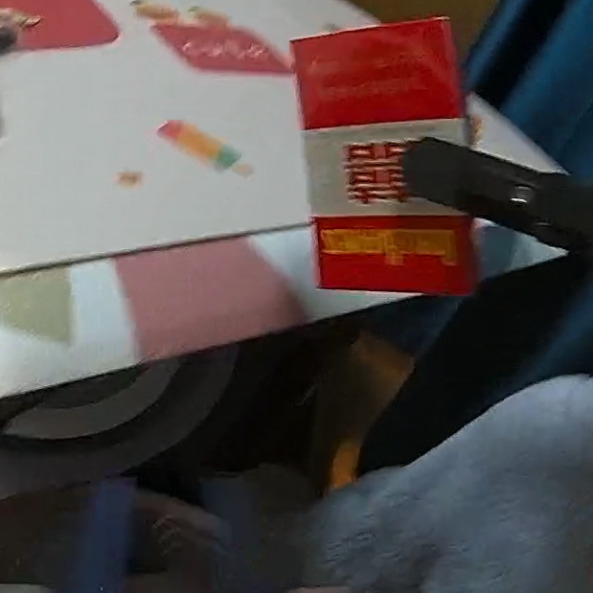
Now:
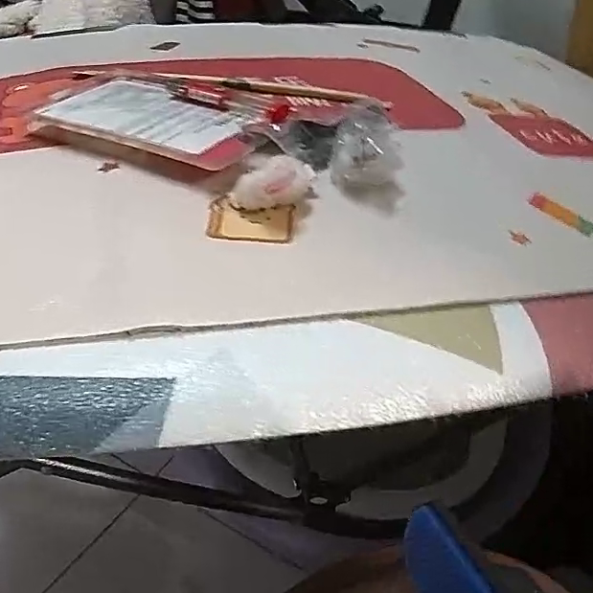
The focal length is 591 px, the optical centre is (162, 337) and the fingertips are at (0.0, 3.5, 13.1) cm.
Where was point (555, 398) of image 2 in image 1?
[137, 366]
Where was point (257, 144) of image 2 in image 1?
out of view
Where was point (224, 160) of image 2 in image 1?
out of view
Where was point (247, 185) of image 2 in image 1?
out of view
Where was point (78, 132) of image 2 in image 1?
out of view
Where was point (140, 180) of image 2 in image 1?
out of view
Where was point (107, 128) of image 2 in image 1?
out of view
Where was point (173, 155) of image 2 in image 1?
out of view
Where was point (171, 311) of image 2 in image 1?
out of view
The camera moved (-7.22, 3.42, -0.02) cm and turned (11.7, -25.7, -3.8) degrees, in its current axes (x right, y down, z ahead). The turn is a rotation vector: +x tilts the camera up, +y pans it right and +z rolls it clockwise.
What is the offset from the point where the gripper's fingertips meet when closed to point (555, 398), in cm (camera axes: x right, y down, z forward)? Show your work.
Match in image 1: (137, 366)
Lens distortion: too large to triangulate
Depth by eye: about 20.1 cm
Right of the camera: about 16.0 cm
Down from the camera: about 2.5 cm
From the fingertips = (right, down, depth) - fingertips = (16.0, 2.5, 20.1) - (0.0, 3.5, 13.1) = (16.0, -1.0, 7.0) cm
If I closed now, would that point be between the fingertips? no
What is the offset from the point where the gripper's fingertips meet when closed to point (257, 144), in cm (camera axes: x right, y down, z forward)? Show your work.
Match in image 1: out of view, so can't triangulate
Depth by eye: about 31.1 cm
Right of the camera: about 5.2 cm
Down from the camera: about -10.6 cm
From the fingertips = (right, down, depth) - fingertips = (5.2, -10.6, 31.1) - (0.0, 3.5, 13.1) = (5.2, -14.1, 18.0) cm
If I closed now, would that point be between the fingertips? no
